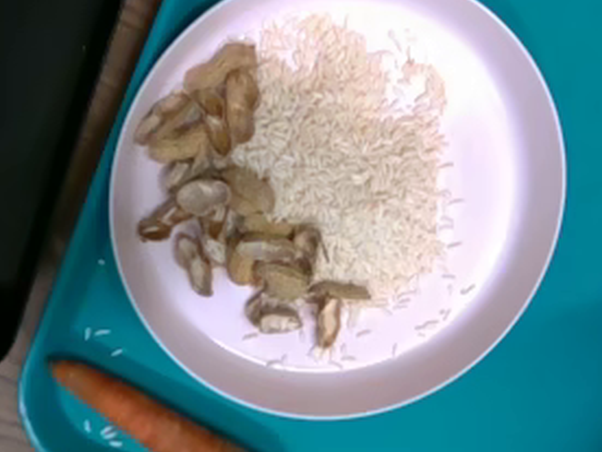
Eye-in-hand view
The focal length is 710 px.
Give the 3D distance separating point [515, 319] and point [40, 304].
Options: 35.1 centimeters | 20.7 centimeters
20.7 centimeters

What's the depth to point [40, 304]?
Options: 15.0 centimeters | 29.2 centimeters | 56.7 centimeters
29.2 centimeters

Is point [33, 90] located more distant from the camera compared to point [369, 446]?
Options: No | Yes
No

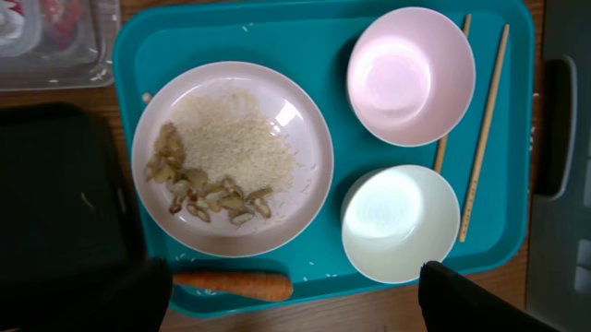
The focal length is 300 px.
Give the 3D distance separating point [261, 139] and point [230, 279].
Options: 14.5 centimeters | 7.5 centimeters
14.5 centimeters

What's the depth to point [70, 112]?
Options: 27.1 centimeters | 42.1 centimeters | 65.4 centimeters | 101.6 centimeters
27.1 centimeters

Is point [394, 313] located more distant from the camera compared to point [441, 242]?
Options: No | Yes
Yes

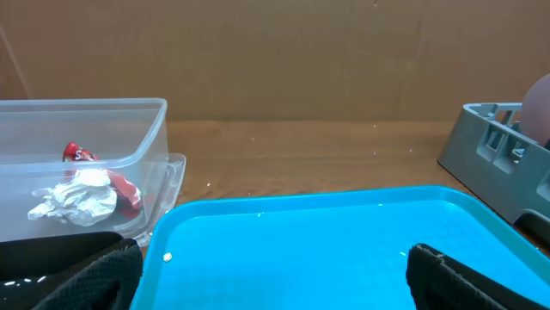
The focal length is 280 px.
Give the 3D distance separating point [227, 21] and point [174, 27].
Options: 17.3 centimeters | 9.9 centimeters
9.9 centimeters

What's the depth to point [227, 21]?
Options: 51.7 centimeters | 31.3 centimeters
51.7 centimeters

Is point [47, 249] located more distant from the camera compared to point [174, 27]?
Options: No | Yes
No

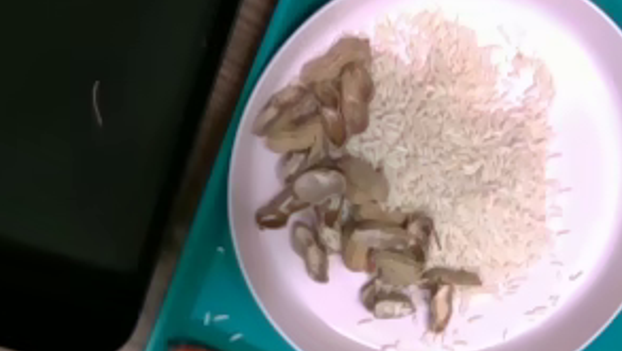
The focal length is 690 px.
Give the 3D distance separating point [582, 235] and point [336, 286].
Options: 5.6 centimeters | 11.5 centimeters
11.5 centimeters

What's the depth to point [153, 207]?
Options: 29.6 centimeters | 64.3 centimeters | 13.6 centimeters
29.6 centimeters

